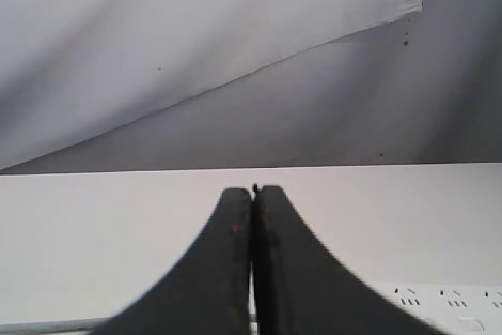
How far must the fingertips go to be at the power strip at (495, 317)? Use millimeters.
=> 402 millimeters
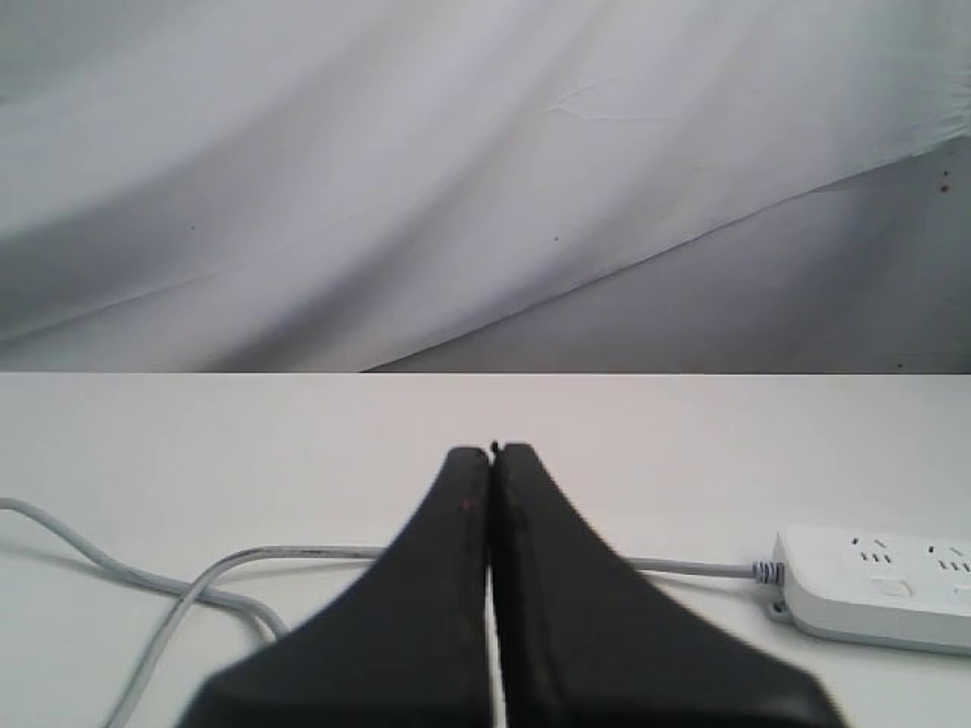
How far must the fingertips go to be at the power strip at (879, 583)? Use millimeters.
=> 366 millimeters
